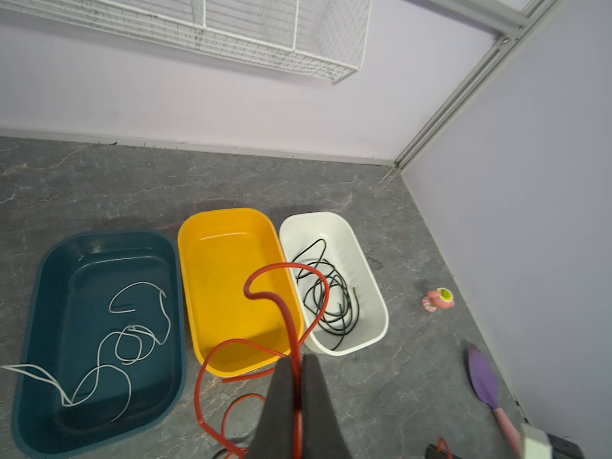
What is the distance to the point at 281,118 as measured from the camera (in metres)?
0.62

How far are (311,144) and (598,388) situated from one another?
0.76m

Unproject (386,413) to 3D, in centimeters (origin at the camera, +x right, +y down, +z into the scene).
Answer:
(13.7, 29.6, 45.8)

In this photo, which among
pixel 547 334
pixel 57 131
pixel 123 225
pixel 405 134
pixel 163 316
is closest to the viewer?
pixel 163 316

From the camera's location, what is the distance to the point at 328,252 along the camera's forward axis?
1.874 feet

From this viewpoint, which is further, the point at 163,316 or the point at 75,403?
the point at 163,316

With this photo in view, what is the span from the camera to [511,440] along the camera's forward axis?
50.9cm

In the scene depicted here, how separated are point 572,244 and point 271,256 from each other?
0.59 m

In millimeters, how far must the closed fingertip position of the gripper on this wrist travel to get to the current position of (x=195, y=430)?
355

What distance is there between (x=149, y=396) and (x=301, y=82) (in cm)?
59.0

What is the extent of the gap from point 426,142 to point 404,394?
0.64 meters

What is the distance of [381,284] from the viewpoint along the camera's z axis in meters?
0.59

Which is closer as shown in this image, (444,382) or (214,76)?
(214,76)

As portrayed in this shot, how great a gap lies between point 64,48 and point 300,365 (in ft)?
1.91

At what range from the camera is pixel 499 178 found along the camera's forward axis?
25.25 inches

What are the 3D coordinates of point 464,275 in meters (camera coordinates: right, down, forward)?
(0.417, 0.113, 0.709)

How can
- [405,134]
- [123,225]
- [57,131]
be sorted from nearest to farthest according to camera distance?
1. [123,225]
2. [57,131]
3. [405,134]

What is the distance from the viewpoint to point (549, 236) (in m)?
0.57

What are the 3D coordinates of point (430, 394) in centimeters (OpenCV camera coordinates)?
(23.5, 29.1, 50.8)

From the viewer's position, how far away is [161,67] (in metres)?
0.45

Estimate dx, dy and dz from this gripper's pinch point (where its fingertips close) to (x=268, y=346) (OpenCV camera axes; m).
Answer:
(-0.057, 0.131, 0.333)

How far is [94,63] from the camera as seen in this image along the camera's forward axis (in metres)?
0.41

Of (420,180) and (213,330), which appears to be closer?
(213,330)

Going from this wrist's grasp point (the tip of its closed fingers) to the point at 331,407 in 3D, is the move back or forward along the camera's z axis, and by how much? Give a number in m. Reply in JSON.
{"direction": "back", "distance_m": 0.024}

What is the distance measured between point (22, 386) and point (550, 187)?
2.928 feet

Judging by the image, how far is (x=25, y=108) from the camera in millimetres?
434

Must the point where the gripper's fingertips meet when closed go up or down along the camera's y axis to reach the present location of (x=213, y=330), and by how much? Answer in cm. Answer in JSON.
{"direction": "down", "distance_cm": 10.1}
